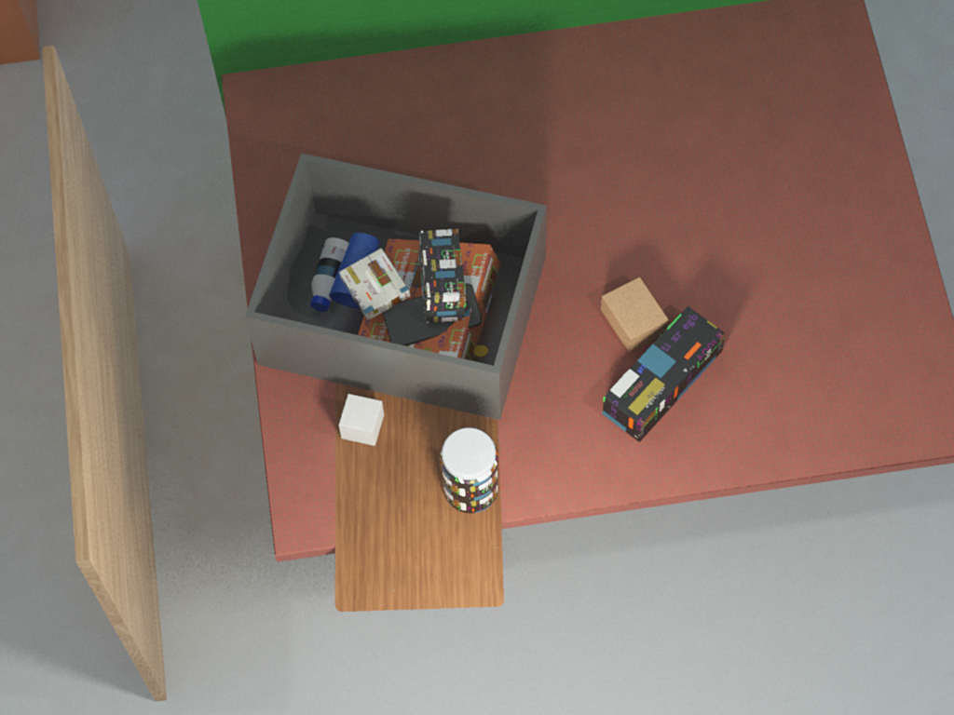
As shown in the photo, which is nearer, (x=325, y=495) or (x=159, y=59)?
(x=325, y=495)

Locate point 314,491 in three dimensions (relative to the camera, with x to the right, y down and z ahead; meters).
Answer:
(-0.252, 0.207, 3.179)

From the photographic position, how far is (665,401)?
3171mm

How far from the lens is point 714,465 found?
3.18 meters

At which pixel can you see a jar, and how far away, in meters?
(470,470), 3.029 meters

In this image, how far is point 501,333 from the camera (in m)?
3.29

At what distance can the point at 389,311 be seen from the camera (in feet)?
10.49

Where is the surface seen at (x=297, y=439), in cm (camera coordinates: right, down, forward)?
(-28.2, 12.9, 321.7)

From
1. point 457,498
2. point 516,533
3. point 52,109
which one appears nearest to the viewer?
point 457,498

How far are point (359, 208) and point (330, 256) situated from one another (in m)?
0.10

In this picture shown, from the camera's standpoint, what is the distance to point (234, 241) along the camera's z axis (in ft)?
13.34

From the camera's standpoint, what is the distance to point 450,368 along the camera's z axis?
121.97 inches

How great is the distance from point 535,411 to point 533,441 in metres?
0.05

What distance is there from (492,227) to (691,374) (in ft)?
1.31

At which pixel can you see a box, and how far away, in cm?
(442, 276), 313.4 cm

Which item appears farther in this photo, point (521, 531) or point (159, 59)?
point (159, 59)

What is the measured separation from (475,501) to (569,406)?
0.24m

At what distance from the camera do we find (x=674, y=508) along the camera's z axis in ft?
12.46

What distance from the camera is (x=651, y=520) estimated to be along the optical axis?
149.11 inches
